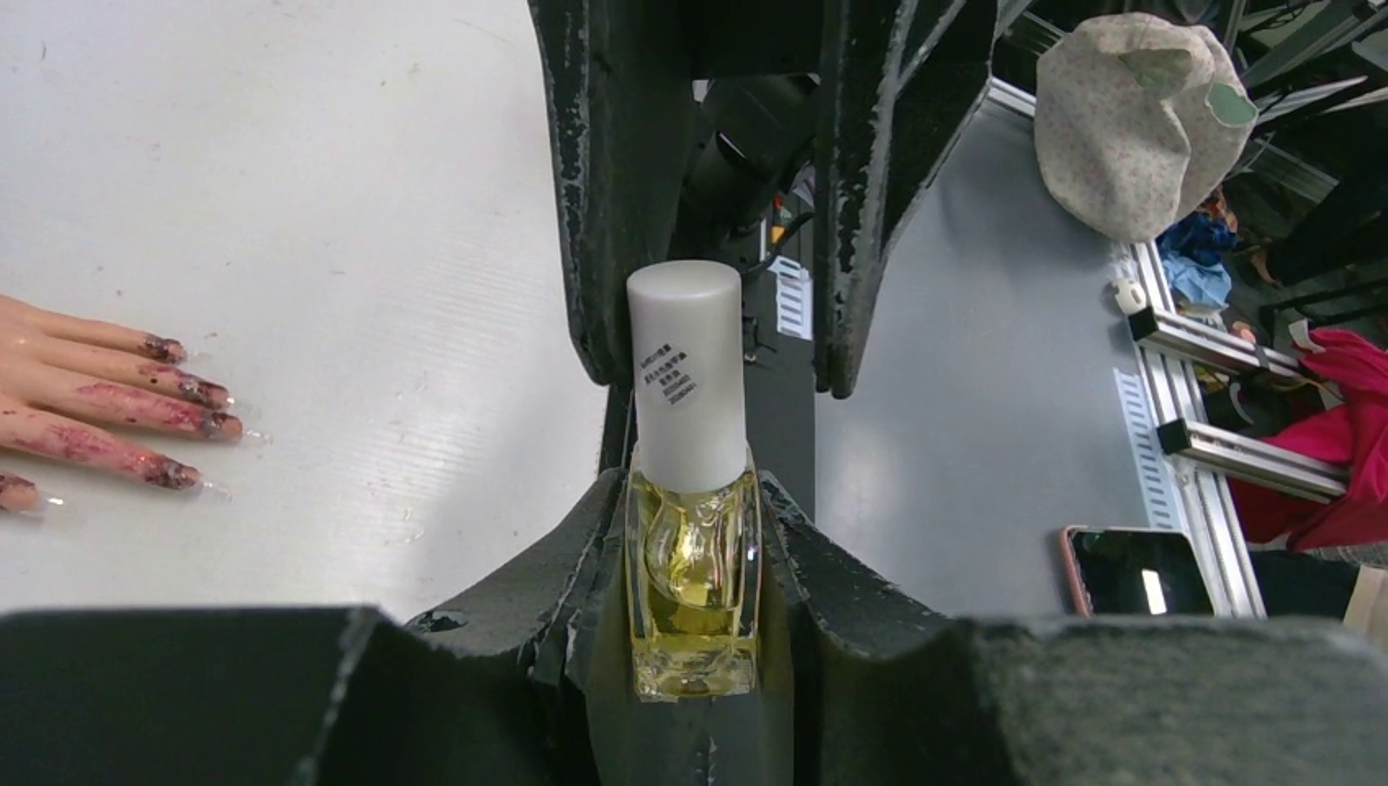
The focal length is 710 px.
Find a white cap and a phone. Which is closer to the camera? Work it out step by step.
White cap: pixel (681, 293), depth ≈ 9.9 cm
Phone: pixel (1130, 565), depth ≈ 57.0 cm
Compare the depths: 9.9 < 57.0
Answer: white cap
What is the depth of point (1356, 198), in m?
2.592
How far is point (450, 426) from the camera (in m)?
0.400
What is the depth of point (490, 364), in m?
0.426
